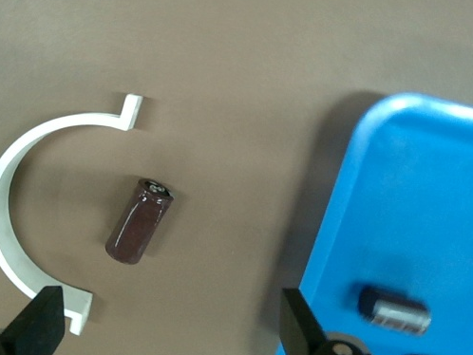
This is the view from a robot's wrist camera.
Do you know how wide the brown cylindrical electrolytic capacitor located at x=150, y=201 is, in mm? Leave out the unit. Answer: 26
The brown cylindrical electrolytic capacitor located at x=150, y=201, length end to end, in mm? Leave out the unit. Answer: 66
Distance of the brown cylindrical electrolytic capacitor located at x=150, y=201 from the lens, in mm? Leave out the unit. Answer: 268
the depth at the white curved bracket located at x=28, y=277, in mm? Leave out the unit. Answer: 292
